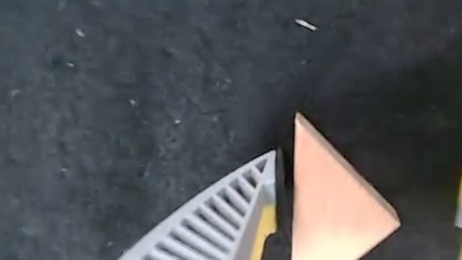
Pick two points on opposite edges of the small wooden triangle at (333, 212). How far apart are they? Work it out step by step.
Real size ~ 2.4 cm
Edge pixels: (293, 211), (397, 215)
Size in pixels = sqrt((397 - 293)**2 + (215 - 211)**2) = 104 px
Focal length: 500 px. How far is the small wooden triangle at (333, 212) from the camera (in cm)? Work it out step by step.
Depth = focal length * real size / size in pixels = 500 * 2.4 / 104 = 11.5 cm
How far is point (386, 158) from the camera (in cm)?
11.4
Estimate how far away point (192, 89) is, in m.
0.110
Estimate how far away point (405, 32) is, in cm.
10.6
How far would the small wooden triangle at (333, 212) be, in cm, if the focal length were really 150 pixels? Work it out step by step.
Depth = focal length * real size / size in pixels = 150 * 2.4 / 104 = 3.5 cm
